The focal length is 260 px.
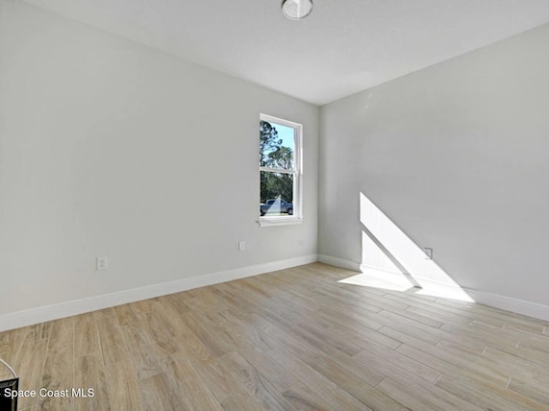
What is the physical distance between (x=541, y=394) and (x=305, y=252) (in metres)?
2.96

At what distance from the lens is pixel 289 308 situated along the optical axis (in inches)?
97.1

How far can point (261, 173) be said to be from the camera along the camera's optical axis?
364 centimetres

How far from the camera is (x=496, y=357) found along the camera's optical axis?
67.5 inches

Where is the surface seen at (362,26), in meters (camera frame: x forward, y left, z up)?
(2.31, -0.80, 1.61)

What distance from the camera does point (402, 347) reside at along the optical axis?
72.1 inches

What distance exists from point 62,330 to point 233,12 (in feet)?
9.58

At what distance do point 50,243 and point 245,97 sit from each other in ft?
8.57

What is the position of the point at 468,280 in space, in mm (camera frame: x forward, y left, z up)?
(2696, -2034, -791)

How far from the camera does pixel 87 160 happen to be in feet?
7.58

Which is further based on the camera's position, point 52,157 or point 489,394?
point 52,157

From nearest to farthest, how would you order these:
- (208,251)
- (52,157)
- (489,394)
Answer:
(489,394) → (52,157) → (208,251)

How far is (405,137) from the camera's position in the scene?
3210mm

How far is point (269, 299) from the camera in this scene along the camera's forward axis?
2.69 meters

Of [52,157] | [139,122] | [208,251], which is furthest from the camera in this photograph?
[208,251]

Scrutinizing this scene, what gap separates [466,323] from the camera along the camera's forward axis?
220cm

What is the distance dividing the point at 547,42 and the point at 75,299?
187 inches

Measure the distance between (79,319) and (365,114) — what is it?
13.1ft

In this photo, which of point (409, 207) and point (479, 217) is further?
point (409, 207)

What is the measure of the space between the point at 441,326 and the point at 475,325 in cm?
31

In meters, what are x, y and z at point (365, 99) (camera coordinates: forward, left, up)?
(3.63, -1.29, 1.50)

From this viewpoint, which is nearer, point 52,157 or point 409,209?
point 52,157

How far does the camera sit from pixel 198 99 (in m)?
2.98
